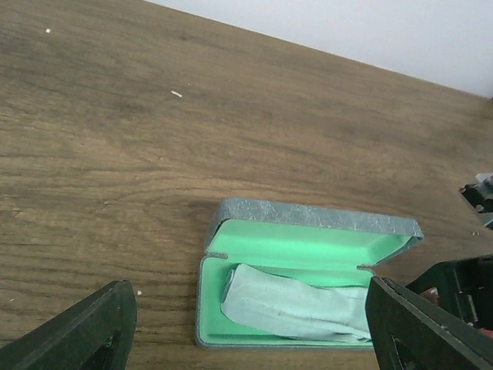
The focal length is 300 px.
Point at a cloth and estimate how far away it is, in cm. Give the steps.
Location: (281, 306)
Opposite edges: (292, 337), (303, 283)
Size in pixels = √((303 - 292)² + (337 - 283)²) = 55 px
True size ≈ 4.2 cm
Depth = focal length × true size / size in pixels = 300 × 4.2 / 55 = 22.9 cm
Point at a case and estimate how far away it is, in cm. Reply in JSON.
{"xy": [317, 246], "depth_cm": 26.2}
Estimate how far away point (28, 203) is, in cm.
23.8
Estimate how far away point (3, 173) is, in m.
0.247
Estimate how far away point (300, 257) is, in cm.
25.9
